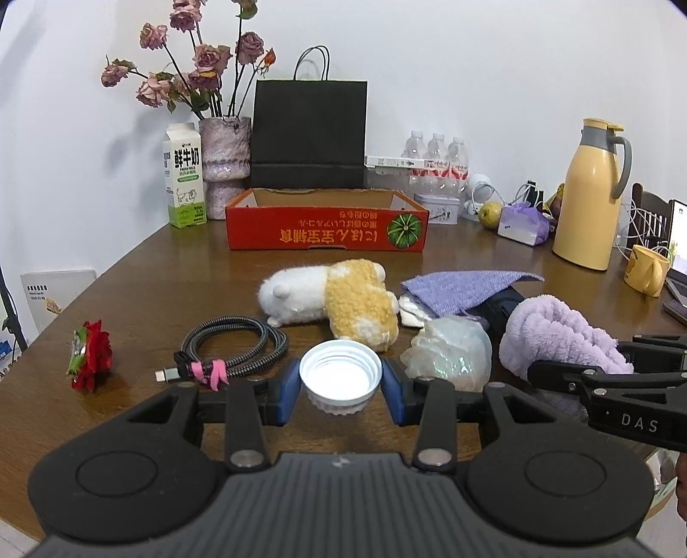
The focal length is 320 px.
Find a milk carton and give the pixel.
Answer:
(185, 183)

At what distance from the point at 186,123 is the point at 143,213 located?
1.041 feet

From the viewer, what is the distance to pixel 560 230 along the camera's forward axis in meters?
0.564

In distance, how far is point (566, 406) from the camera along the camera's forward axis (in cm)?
15.8

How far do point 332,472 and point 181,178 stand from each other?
69.5 centimetres

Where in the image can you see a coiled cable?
(232, 348)

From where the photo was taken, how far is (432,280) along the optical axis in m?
0.341

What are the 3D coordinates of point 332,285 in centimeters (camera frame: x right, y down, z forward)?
(-0.8, 0.0, 27.9)

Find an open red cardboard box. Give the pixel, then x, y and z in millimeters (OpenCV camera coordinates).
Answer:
(326, 230), at (-23, -87, 497)

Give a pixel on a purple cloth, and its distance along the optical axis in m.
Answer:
(464, 286), 0.311 m

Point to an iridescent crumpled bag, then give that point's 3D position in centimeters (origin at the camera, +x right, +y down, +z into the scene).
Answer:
[451, 352], at (6.7, 4.1, 18.6)

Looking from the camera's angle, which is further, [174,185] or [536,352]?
[174,185]

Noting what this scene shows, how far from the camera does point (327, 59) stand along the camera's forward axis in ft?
2.192

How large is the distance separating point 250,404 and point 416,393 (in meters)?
0.057

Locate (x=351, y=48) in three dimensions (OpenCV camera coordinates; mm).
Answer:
(24, -612, 660)

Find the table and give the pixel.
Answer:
(172, 275)

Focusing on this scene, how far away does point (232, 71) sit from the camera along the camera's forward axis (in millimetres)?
648

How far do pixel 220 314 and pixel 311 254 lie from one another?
0.210 m

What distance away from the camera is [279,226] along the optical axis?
487mm

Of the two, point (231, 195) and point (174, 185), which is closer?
point (174, 185)

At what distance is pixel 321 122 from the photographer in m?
0.640

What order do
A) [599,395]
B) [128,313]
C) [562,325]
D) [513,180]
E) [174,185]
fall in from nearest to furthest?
[599,395] < [562,325] < [128,313] < [174,185] < [513,180]

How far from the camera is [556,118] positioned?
765 millimetres
